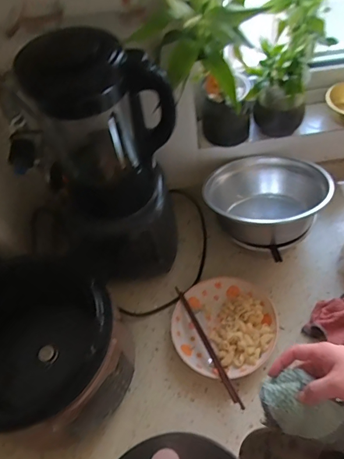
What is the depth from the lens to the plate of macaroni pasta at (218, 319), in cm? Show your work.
Opposite edges: (170, 328), (279, 328)
True size across the view ≈ 21.1 cm
Apparent size = 279 − 170 = 109 px
Focal length ≈ 400 px
Depth = focal length × true size / apparent size = 400 × 21.1 / 109 = 77.4 cm
